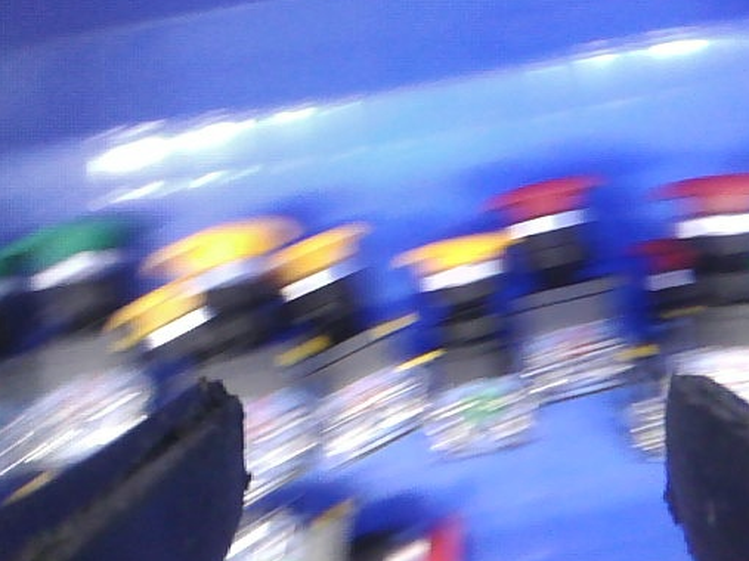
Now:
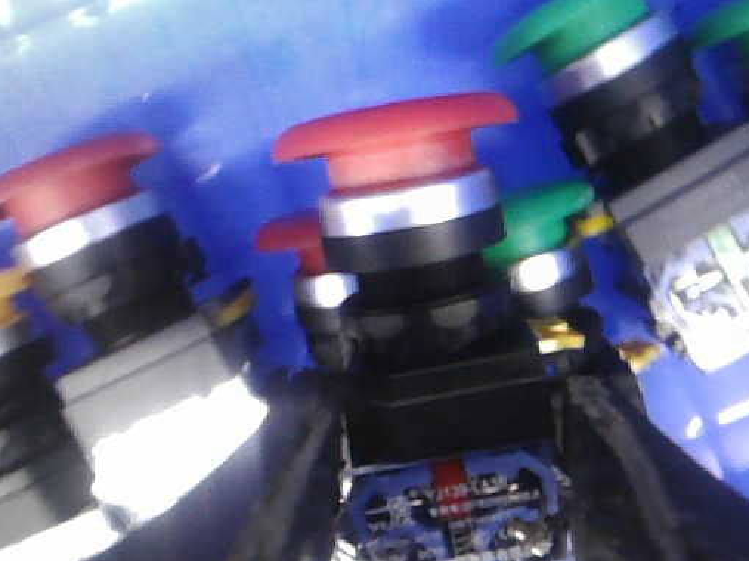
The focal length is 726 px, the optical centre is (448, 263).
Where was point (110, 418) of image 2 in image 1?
[539, 326]
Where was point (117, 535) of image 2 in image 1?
[526, 392]
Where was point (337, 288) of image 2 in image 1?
[678, 281]
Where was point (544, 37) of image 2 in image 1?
out of view
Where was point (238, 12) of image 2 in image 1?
[619, 137]
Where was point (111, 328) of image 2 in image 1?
[547, 280]
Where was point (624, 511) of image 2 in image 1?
on the gripper
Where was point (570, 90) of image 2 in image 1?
out of view
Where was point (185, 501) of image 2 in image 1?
on the gripper
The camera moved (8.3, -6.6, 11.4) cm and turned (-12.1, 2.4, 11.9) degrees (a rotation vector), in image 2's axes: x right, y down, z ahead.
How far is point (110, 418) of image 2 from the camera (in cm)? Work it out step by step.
Same point in image 1: (539, 326)
Lens distortion: small
With the camera's turn undone = (539, 326) rotated by (12.1, -2.4, -11.9) degrees = (504, 156)
Shift in x = 504 - 110 = 394 px
Pixels from centre = 504 - 448 = 56 px
Depth = (focal length * move right - pixels from centre * move ahead) / shift = (726 * 8.3 - 56 * 11.4) / 394 = (6025.8 - 638.4) / 394 = 5387.4 / 394 = 13.7 cm
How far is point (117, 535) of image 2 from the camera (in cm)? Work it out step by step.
Same point in image 1: (526, 392)
Lens distortion: small
With the camera's turn undone = (526, 392) rotated by (12.1, -2.4, -11.9) degrees = (503, 223)
Shift in x = 503 - 117 = 386 px
Pixels from centre = 503 - 448 = 55 px
Depth = (focal length * move right - pixels from centre * move ahead) / shift = (726 * 8.3 - 55 * 11.4) / 386 = (6025.8 - 627) / 386 = 5398.8 / 386 = 14.0 cm
